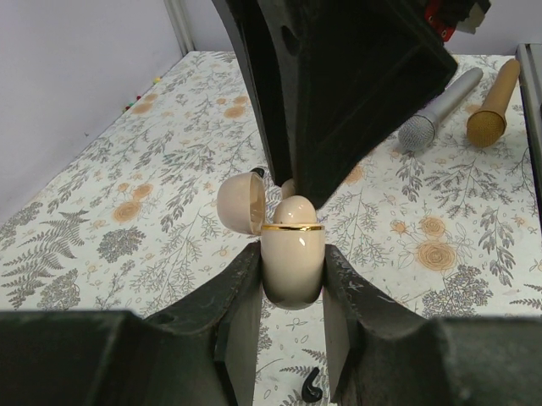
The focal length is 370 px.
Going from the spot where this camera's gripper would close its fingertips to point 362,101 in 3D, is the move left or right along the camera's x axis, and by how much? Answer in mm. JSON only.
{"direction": "right", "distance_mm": 23}

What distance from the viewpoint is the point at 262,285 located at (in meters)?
0.128

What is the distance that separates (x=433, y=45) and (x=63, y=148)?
68.5cm

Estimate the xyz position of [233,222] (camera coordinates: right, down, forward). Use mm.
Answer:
(-12, 6, 122)

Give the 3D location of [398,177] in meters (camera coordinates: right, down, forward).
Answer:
(0.172, -0.035, 0.479)

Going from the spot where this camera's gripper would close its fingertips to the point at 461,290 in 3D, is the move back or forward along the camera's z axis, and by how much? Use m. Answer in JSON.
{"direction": "forward", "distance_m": 0.203}

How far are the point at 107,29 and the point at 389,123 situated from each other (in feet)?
2.417

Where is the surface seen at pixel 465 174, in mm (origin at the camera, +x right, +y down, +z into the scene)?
(255, -37, 459)

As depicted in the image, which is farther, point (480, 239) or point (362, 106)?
point (480, 239)

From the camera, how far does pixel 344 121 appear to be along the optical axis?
0.129 meters

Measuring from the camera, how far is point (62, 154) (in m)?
0.657

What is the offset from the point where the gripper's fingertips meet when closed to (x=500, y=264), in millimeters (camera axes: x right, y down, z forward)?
(233, 44, 214)

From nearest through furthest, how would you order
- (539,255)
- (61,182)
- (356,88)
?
1. (356,88)
2. (539,255)
3. (61,182)

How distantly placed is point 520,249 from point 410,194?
13.7 cm

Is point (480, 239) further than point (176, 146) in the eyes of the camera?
No

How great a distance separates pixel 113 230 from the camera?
1.664 feet

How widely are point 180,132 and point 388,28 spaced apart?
576 millimetres

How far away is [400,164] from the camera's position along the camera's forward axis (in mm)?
495

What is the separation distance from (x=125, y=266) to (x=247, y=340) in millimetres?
396

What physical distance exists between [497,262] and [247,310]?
0.362m

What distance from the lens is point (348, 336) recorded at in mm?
72

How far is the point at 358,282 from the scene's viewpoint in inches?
3.90

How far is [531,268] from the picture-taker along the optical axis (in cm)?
35.3

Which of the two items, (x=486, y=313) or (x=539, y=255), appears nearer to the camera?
(x=486, y=313)

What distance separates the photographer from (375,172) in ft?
1.618

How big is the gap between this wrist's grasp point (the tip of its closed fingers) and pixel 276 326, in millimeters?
240

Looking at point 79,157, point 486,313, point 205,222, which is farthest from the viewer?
point 79,157
